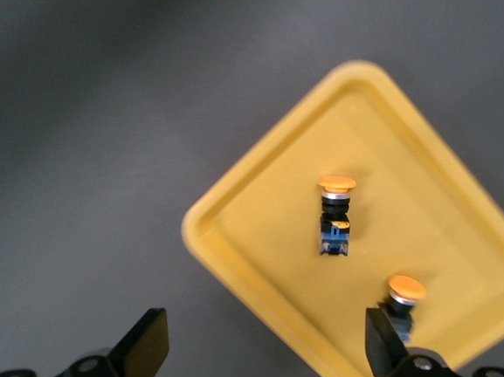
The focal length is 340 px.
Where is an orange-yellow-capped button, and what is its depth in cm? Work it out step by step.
Location: (404, 286)
Edge pixels: (390, 279), (423, 296)
Apparent size = √((423 − 390)² + (296 − 279)²) = 37 px
Real size ≈ 3.8 cm
Depth = focal length × real size / apparent size = 340 × 3.8 / 37 = 34.9 cm
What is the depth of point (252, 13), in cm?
33.5
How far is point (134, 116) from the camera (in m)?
0.367
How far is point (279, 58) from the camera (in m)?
0.343
